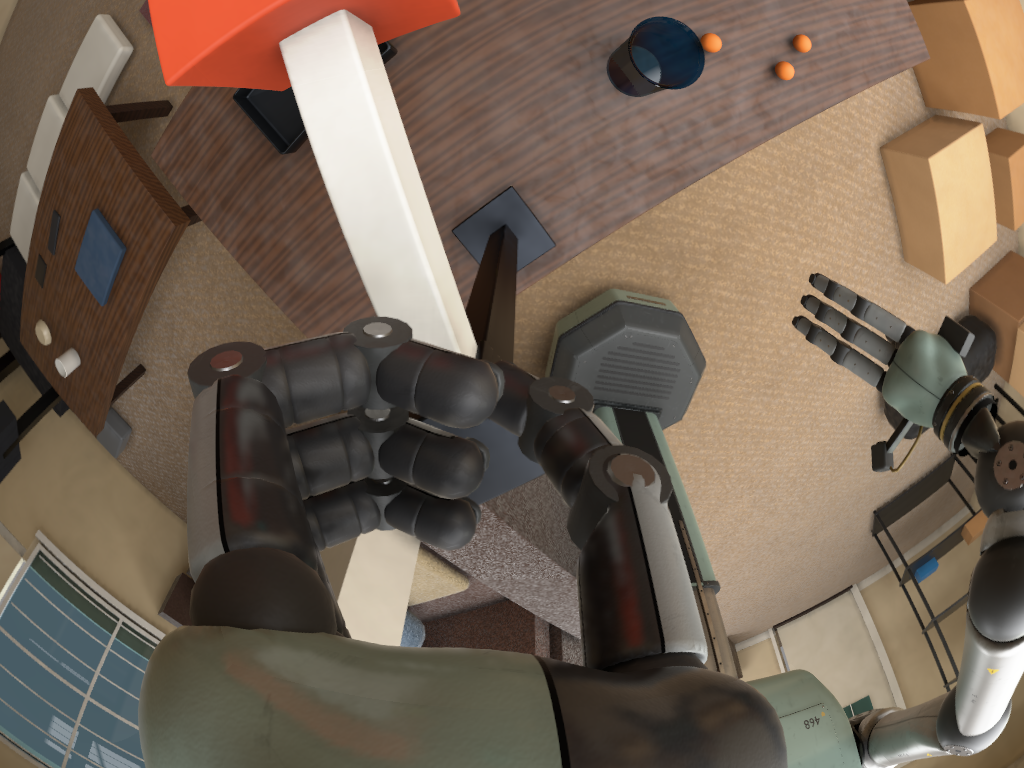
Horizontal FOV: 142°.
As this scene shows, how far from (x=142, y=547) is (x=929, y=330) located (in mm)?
5084

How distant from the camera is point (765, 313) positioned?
4.611ft

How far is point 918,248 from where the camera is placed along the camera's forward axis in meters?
1.06

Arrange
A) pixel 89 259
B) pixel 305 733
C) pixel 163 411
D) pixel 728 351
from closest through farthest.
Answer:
pixel 305 733 → pixel 89 259 → pixel 728 351 → pixel 163 411

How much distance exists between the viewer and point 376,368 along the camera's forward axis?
0.09m

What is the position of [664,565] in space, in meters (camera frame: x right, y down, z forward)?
(0.029, 0.034, 0.069)

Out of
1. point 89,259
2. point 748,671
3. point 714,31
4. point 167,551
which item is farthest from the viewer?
point 748,671

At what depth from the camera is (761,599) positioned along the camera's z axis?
9.066ft

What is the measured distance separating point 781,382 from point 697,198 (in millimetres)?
928

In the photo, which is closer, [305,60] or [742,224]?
[305,60]

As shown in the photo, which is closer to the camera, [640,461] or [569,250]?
[640,461]

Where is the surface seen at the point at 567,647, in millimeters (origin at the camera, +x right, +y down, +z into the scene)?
(193, 915, 1231)

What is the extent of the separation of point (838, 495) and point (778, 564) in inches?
29.86

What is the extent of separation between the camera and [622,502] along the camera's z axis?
8.3cm

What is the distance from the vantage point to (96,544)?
5.379ft

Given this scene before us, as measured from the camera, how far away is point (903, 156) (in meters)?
0.86

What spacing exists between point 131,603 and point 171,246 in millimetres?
2593

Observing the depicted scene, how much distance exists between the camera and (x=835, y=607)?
9.434 feet

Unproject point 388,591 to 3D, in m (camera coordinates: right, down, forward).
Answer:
(-0.263, 0.441, 0.779)

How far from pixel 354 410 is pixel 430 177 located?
0.48 meters

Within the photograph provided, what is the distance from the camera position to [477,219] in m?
0.51

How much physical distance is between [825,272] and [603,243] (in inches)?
37.52

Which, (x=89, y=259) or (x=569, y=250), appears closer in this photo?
(x=569, y=250)
